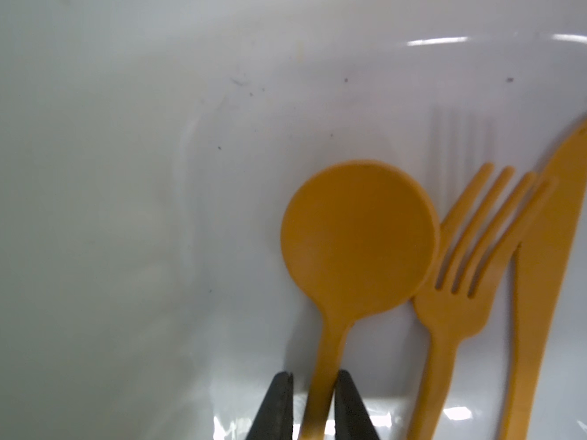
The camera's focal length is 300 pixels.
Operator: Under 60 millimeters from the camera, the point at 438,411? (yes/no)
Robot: No
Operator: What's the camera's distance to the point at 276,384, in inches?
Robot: Approx. 3.4 inches
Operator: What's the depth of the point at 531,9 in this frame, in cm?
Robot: Approx. 6.9 centimeters
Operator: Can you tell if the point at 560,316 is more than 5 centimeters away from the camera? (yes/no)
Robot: Yes
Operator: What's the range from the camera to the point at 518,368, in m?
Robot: Approx. 0.083 meters
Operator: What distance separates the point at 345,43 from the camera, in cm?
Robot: Approx. 7.8 centimeters
